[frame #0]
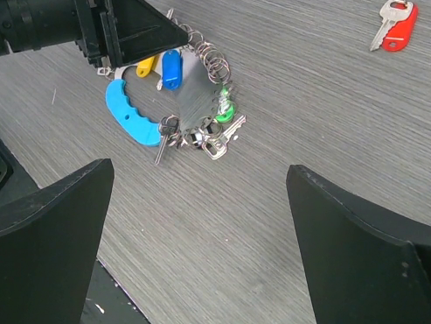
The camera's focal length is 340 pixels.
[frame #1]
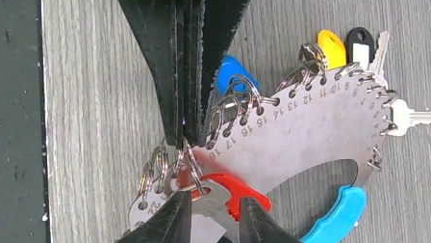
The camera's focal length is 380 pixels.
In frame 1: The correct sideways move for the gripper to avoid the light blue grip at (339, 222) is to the left.
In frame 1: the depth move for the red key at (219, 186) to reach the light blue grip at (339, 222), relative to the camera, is farther
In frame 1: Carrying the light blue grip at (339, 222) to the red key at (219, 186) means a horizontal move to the left in the frame.
